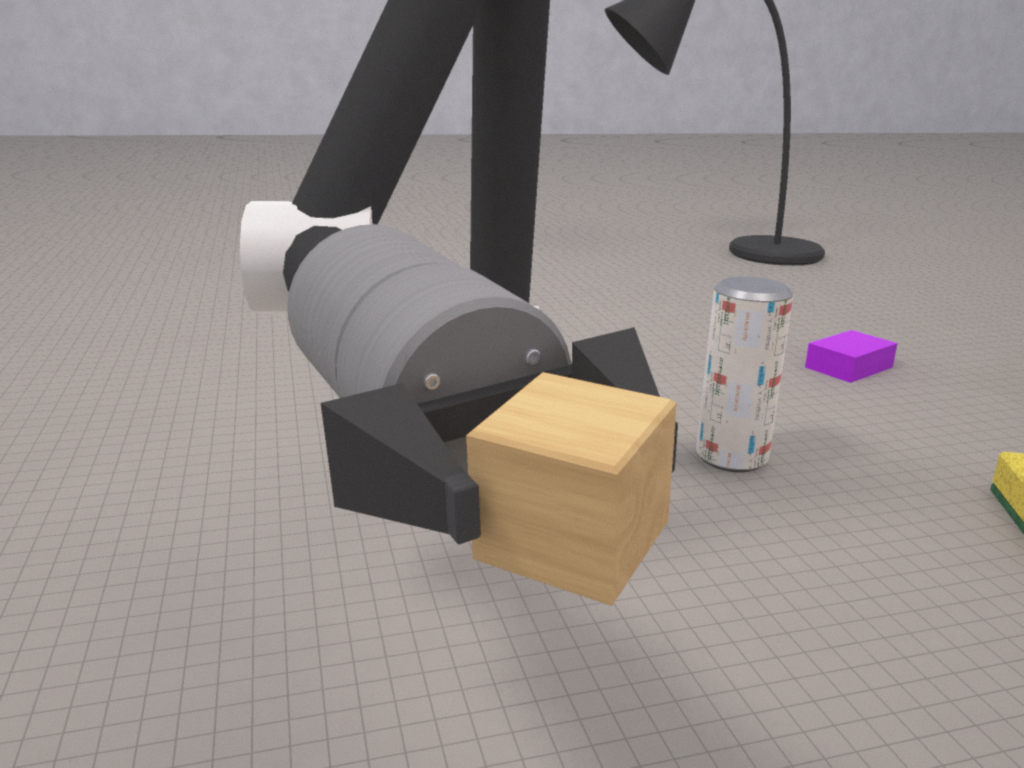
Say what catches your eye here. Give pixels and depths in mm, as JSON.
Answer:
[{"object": "block", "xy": [850, 355], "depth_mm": 781}, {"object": "cube", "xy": [573, 483], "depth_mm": 194}]

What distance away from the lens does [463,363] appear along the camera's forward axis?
250 mm

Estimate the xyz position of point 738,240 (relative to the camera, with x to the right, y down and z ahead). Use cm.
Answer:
(34.5, -21.9, 128.8)

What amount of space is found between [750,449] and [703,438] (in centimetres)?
3.4

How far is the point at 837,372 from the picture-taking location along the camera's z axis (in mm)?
794

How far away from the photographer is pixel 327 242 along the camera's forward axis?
1.049 ft

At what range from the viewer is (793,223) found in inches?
60.04

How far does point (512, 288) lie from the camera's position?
538mm

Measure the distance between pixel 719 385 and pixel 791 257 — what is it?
2.266 ft

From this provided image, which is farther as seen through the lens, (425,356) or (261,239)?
(261,239)

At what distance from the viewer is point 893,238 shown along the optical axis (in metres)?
1.419

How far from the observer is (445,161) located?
7.351 ft

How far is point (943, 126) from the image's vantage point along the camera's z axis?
11.346 feet

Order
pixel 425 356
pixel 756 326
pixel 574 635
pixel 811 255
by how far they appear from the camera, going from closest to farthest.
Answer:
pixel 425 356, pixel 574 635, pixel 756 326, pixel 811 255

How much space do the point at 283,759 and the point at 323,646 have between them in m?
0.073

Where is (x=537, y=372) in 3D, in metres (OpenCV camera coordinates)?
(0.008, -0.004, 0.265)

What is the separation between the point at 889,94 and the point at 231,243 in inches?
116.84

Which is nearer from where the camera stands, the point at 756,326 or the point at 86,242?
the point at 756,326
